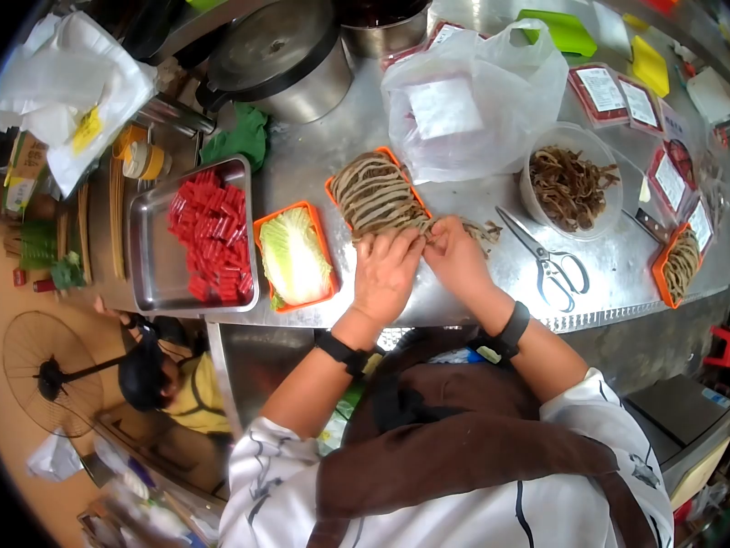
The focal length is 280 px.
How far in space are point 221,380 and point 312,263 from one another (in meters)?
0.474

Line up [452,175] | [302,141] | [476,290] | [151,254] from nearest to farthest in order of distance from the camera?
[476,290] → [452,175] → [302,141] → [151,254]

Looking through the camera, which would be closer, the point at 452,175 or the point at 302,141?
the point at 452,175

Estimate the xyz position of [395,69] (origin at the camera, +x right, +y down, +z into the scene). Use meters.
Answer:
(0.042, -0.318, 0.351)

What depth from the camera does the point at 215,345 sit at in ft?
2.053

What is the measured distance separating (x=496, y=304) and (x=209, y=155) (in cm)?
60.1

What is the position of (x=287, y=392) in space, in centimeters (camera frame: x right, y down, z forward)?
(-9.8, 14.7, 31.8)

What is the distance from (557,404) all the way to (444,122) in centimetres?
41.9

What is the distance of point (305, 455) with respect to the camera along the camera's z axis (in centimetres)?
25.8

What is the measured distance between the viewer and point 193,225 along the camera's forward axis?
19.66 inches

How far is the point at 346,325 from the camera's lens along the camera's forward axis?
1.170 ft

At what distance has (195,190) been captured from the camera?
46.3 centimetres

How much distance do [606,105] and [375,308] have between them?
610 mm

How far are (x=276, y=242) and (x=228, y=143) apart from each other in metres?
0.239

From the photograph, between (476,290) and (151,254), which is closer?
(476,290)

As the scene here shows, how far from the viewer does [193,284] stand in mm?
508

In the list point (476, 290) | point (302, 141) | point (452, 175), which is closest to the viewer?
point (476, 290)

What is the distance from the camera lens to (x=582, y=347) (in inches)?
41.15

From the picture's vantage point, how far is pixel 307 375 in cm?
32.4

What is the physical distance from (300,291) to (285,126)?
318 mm

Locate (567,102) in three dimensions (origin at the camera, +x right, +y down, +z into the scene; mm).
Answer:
(385, -332, 360)

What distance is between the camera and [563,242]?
387 millimetres
